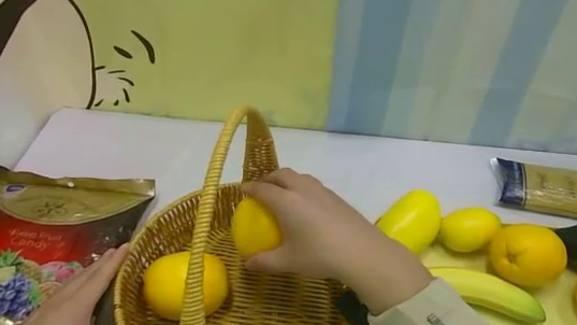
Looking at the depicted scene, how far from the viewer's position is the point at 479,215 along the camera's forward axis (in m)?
0.602

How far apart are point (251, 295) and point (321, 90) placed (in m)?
0.315

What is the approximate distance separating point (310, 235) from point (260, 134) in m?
0.138

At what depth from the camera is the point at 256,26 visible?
62.5cm

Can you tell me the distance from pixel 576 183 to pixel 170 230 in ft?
1.738

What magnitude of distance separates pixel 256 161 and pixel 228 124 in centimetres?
18.4

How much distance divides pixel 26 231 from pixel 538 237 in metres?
0.581

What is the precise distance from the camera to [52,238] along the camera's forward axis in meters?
0.583

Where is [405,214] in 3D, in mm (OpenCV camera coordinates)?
(140, 67, 602)

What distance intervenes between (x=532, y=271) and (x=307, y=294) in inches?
9.52

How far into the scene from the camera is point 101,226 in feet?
2.007

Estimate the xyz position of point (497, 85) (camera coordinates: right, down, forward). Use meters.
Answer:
(0.284, -0.117, 0.676)

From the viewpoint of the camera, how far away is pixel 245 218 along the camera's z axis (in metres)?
0.505

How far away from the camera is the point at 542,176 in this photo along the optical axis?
676 mm

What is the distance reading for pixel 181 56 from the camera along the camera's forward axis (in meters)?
0.686

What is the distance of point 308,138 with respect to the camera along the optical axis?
789 millimetres

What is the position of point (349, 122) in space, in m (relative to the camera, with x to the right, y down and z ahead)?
(0.090, -0.065, 0.736)

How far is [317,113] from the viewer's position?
74.7cm
